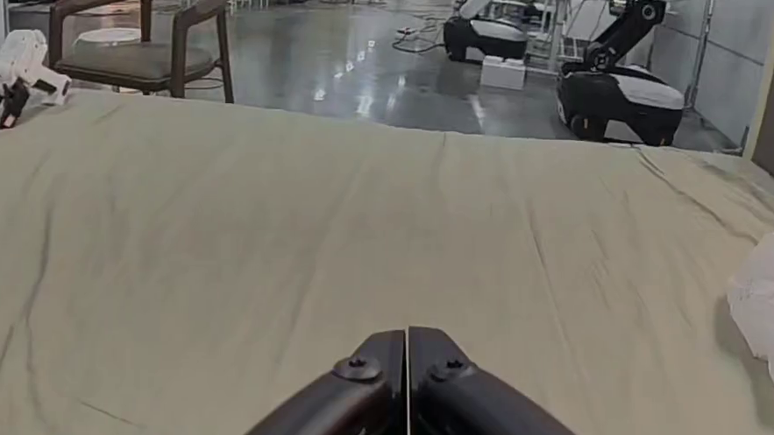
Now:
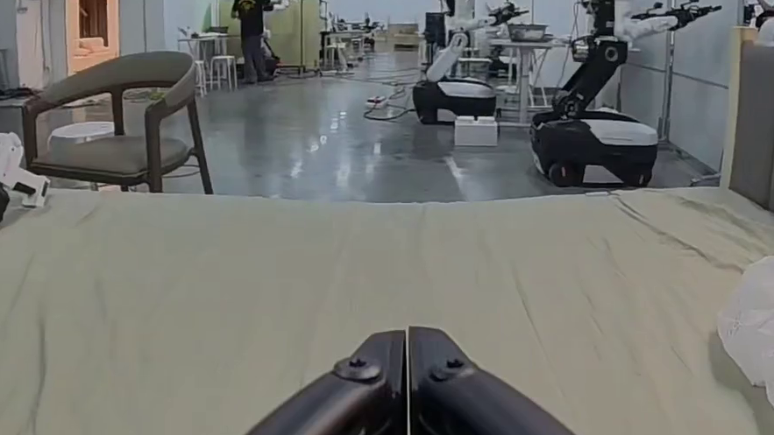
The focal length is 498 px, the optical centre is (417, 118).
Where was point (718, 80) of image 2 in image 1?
[752, 54]
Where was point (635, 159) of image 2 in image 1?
[659, 121]
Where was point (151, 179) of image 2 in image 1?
[173, 86]
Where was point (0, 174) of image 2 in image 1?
[22, 70]
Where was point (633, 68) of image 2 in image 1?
[668, 31]
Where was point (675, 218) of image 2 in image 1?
[695, 180]
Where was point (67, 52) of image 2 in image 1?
out of view
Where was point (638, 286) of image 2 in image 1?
[652, 241]
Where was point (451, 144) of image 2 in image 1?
[477, 83]
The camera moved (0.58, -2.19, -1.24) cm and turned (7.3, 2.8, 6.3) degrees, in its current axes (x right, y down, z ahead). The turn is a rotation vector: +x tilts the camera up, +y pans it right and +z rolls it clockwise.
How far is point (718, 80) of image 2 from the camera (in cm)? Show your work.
In image 1: (752, 54)
Lens distortion: too large to triangulate
Depth by eye ≈ 255.9 cm
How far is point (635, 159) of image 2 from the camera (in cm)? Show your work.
In image 1: (659, 121)
Lens distortion: too large to triangulate
Depth by eye ≈ 249.7 cm
